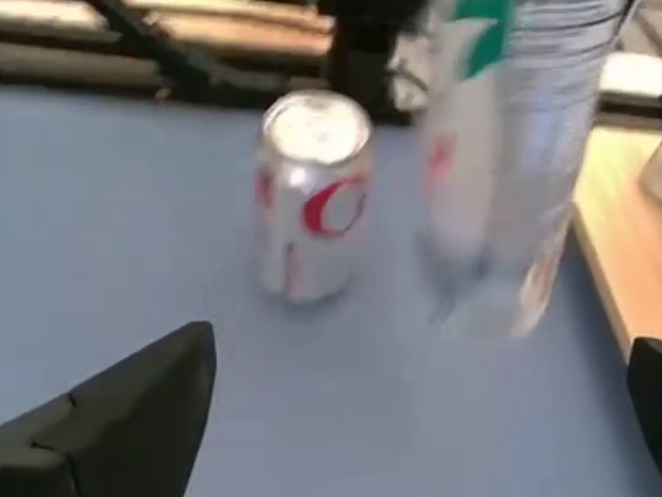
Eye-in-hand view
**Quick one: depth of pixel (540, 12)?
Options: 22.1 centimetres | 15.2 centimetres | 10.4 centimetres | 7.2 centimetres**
15.2 centimetres

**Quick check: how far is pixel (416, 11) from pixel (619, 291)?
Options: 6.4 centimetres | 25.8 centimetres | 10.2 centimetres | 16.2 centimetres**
25.8 centimetres

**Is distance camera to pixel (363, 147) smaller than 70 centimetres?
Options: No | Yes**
Yes

